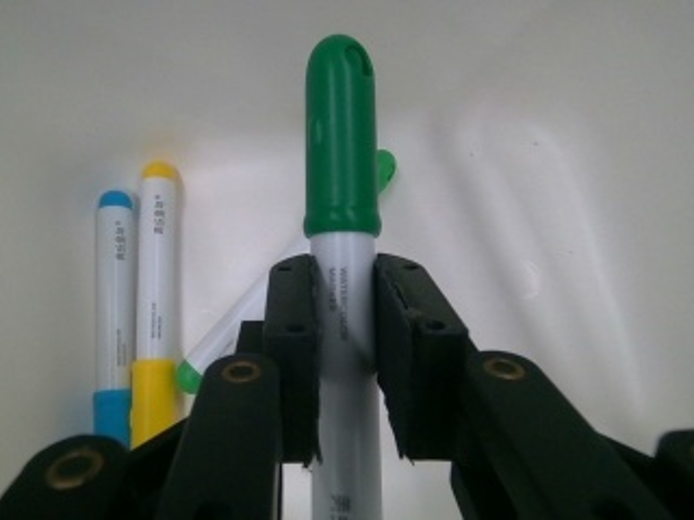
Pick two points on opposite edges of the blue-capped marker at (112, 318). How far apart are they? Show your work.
Physical size ≈ 1.4 cm
Edge pixels: (99, 318), (134, 318)
Size in pixels = 134 − 99 = 35 px
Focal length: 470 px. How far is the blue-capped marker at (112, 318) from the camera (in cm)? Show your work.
Distance from the camera = focal length × physical size / size in pixels = 470 × 1.4 / 35 = 18.8 cm
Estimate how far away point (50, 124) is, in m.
0.175
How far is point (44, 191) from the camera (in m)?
0.188
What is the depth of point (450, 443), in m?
0.079
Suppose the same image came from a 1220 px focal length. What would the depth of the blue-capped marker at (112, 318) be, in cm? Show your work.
Distance from the camera = focal length × physical size / size in pixels = 1220 × 1.4 / 35 = 48.8 cm
